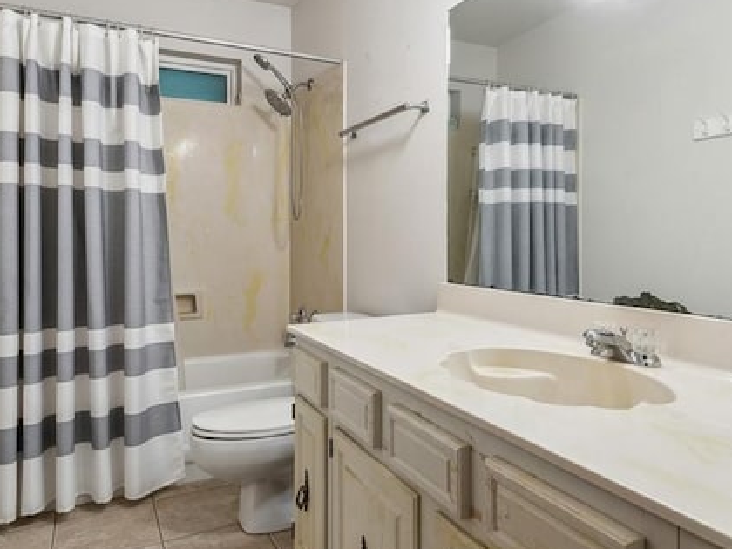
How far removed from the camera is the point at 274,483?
1966mm

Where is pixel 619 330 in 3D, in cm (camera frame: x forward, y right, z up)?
(107, 53, -12)

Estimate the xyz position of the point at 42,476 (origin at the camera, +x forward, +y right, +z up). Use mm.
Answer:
(2037, -1229, -765)

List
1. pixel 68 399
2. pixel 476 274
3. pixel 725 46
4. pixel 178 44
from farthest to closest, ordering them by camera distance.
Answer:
pixel 178 44
pixel 68 399
pixel 476 274
pixel 725 46

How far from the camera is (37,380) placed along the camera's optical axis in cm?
200

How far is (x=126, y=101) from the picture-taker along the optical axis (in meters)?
2.07

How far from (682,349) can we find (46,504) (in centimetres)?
227

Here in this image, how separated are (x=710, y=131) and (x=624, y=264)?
0.34 metres

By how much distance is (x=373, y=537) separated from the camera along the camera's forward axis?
1078mm

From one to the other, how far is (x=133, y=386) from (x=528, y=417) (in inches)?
71.3

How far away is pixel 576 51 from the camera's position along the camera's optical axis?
129 centimetres

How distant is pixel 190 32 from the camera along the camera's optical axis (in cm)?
291

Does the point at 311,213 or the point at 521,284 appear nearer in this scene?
the point at 521,284

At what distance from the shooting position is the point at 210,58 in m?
2.99

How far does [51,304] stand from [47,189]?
454mm

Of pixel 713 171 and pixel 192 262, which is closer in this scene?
pixel 713 171

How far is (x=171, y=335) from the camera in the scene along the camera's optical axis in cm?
221

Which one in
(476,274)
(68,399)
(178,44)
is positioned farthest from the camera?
(178,44)

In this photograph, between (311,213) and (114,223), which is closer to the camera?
(114,223)

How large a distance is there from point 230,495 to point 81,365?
81cm

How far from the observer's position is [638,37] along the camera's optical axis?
114cm

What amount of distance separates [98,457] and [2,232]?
925 mm

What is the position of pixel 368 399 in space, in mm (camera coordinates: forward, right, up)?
(1069, 7, -256)
